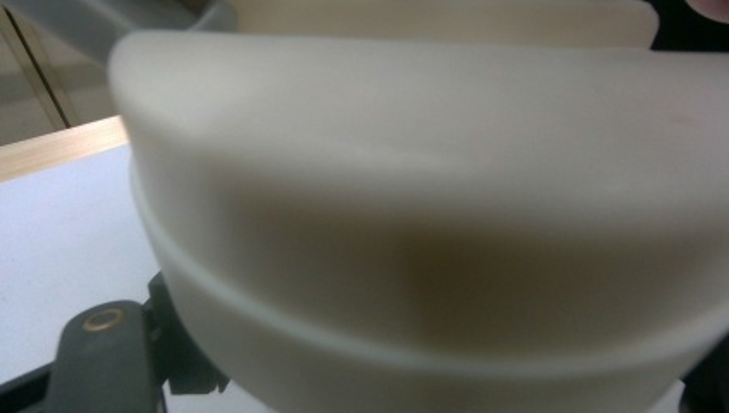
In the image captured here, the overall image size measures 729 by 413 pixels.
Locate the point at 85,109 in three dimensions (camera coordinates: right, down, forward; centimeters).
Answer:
(-86.9, -30.3, 115.0)

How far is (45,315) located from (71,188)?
92 mm

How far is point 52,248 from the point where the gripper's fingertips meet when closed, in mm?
163

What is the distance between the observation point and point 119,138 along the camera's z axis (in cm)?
29.6

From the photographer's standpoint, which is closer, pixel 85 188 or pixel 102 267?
pixel 102 267

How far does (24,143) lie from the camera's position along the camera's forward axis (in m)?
0.284

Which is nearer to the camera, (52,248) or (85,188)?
(52,248)

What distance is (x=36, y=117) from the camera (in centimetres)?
106.8

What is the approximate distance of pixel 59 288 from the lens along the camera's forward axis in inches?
6.00

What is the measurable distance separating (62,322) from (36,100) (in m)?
1.272

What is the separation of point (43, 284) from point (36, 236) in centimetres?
3.7

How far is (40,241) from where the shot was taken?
173 millimetres

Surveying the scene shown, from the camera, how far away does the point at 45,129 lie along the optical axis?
1094mm

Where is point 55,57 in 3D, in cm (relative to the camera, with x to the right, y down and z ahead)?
(-86.9, -42.0, 104.2)

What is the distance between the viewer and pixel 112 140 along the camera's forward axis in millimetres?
294

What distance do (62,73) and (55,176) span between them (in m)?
1.161

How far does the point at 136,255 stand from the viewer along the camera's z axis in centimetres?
16.8

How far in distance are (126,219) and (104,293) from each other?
4.8 cm

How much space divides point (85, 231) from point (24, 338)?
0.058 m

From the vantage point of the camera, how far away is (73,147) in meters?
0.284

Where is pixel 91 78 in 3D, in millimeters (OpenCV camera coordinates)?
(-831, -392, 1127)

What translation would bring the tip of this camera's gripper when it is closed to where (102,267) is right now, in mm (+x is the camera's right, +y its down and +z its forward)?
(-124, 19, 48)
